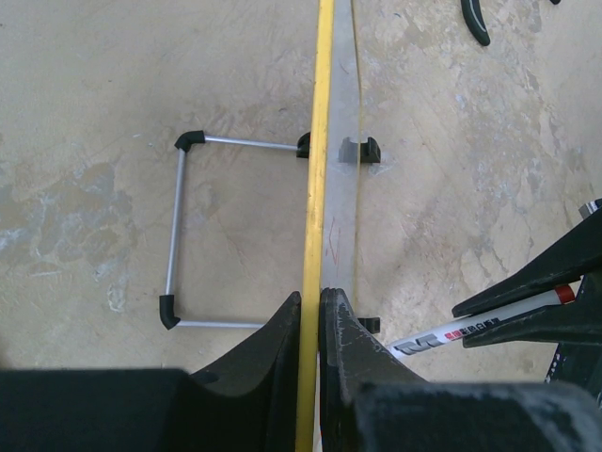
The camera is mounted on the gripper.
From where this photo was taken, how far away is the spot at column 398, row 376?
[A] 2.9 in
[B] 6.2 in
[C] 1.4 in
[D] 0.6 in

[A] 2.9 in

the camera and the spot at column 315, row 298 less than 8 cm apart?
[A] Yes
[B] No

[B] No

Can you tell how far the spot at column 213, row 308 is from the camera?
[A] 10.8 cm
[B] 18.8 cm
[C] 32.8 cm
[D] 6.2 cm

[C] 32.8 cm

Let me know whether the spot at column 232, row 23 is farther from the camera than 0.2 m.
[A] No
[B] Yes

[B] Yes

